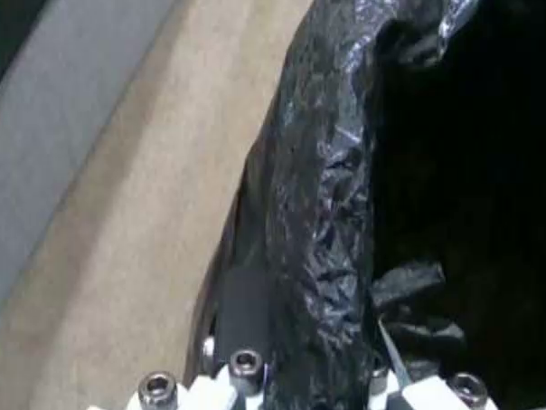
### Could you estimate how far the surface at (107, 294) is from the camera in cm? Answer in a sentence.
The camera sees the surface at (107, 294) at a depth of 54.2 cm.

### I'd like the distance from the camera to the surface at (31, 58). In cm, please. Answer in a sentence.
The z-distance from the camera to the surface at (31, 58) is 49.0 cm.

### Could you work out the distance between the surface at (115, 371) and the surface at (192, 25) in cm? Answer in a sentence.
The vector from the surface at (115, 371) to the surface at (192, 25) has a length of 45.8 cm.

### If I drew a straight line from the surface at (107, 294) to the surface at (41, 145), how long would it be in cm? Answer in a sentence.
As the crow flies, the surface at (107, 294) to the surface at (41, 145) is 16.1 cm.

